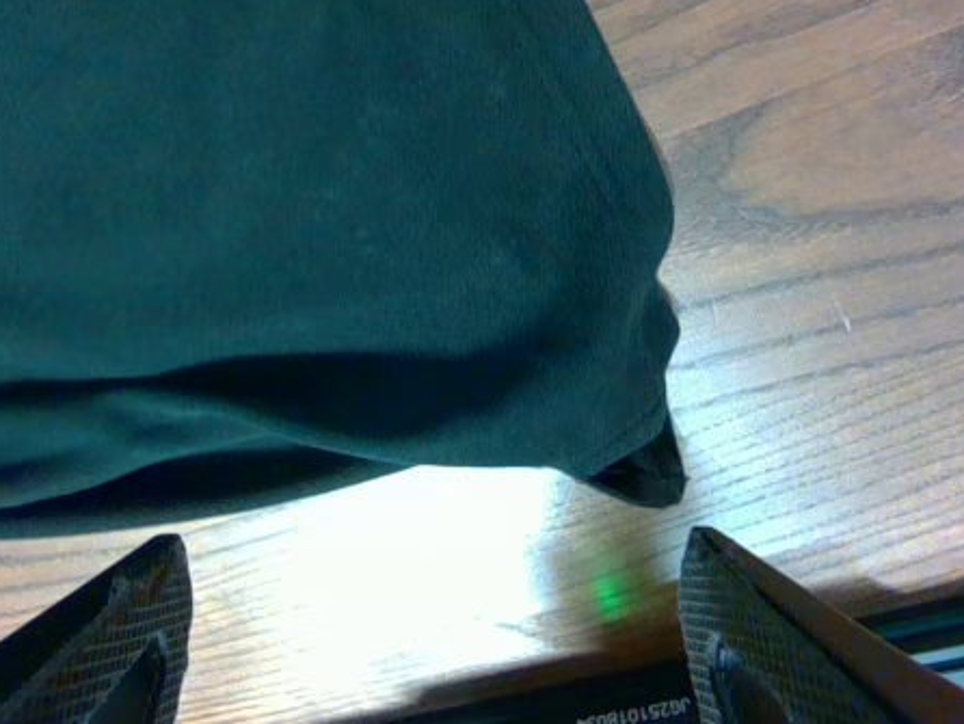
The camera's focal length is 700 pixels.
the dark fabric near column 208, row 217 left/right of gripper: Left.
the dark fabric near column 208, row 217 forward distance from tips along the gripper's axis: 12 centimeters.
